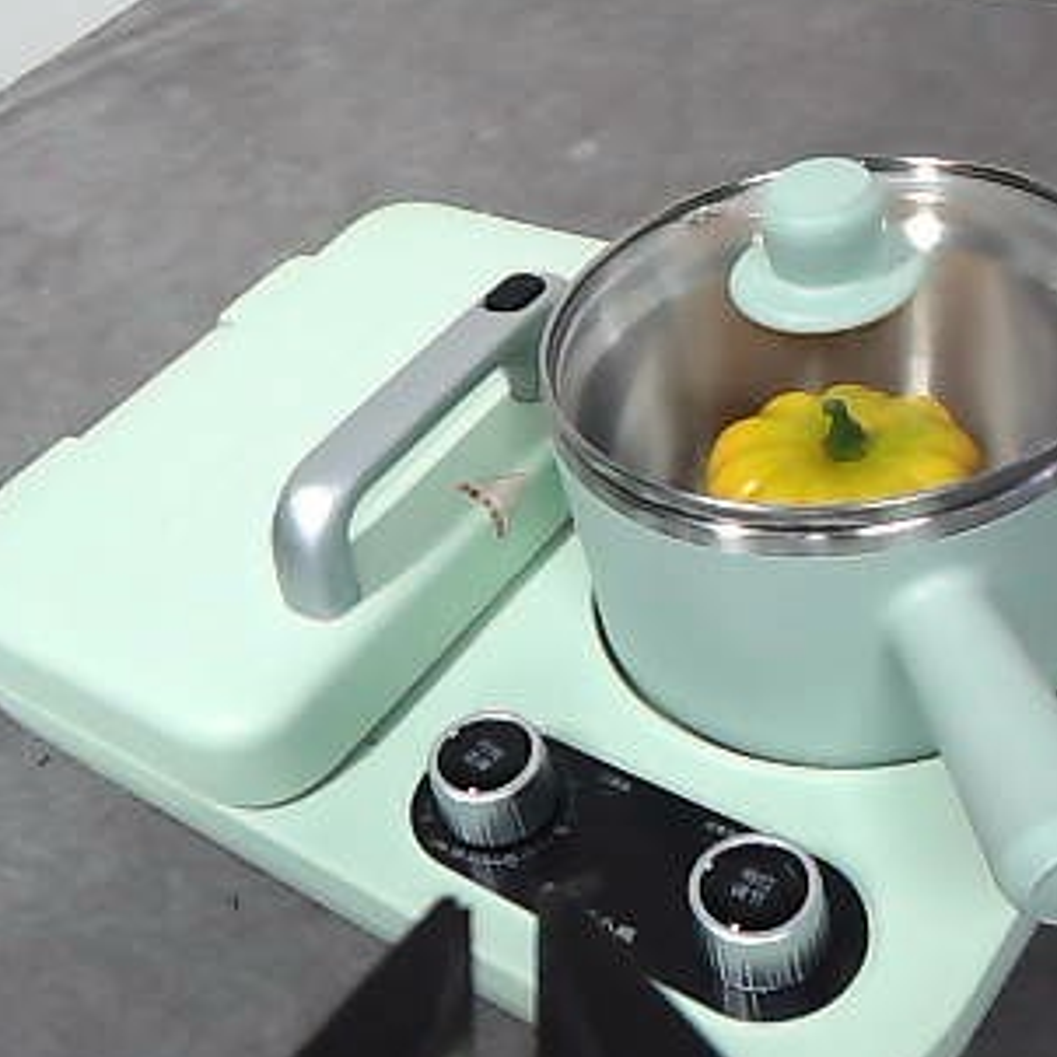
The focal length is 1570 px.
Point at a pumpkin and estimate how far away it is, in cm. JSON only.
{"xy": [845, 446], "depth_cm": 42.2}
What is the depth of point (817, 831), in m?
0.413
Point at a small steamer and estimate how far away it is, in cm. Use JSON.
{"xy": [838, 558], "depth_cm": 37.3}
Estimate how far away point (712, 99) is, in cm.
81.7
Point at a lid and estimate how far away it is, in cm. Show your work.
Pixel: (852, 299)
Edge pixels: (829, 158), (862, 549)
Size in pixels = √((862 - 829)² + (549 - 158)²) = 392 px
True size ≈ 10.0 cm
Depth = focal length · true size / size in pixels = 1570 · 10.0 / 392 = 40.1 cm
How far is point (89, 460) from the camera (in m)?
0.541
